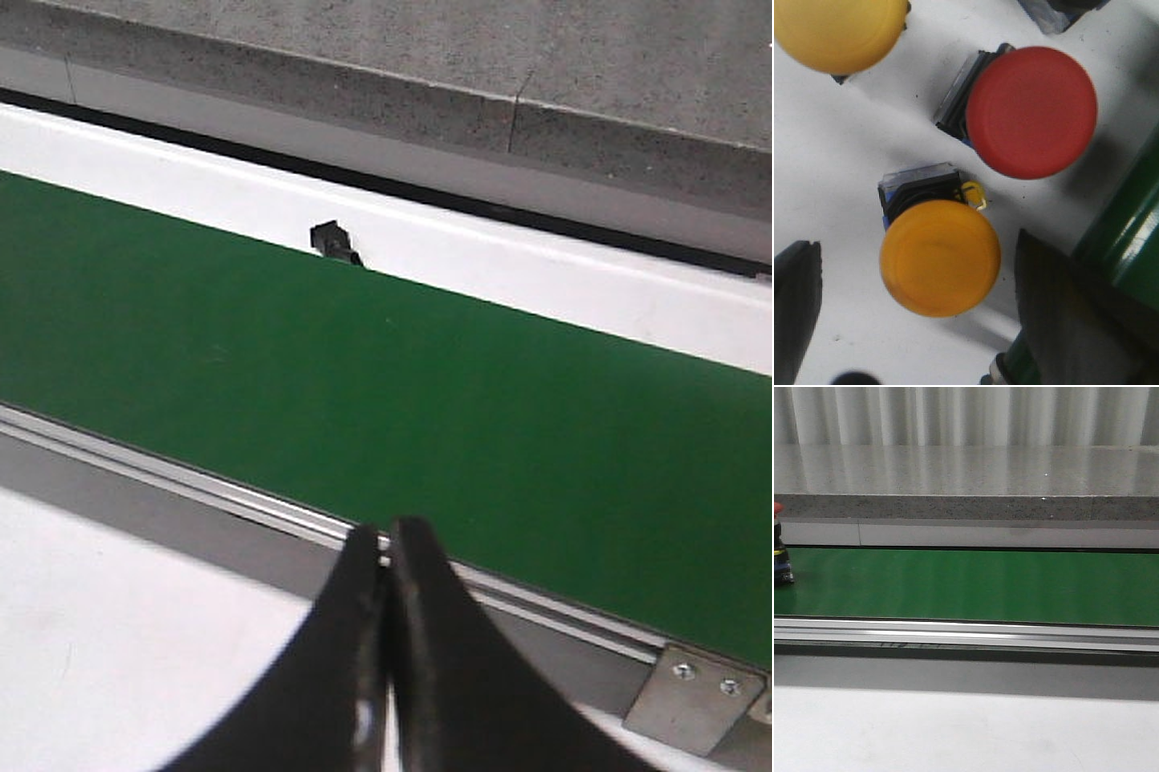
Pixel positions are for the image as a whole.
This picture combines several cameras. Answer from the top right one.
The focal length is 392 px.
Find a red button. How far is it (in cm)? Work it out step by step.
Position in the image: (1030, 110)
Edges: (1031, 46), (1031, 179)
Apparent span = 179 − 46 = 133 px
Actual span ≈ 3.8 cm
Distance from the camera = focal length × actual span ÷ apparent span = 392 × 3.8 ÷ 133 = 11.2 cm
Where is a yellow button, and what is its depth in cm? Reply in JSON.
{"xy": [940, 257], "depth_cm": 12.1}
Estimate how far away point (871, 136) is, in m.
0.19
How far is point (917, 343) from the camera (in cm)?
21.1
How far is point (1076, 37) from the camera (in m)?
0.18
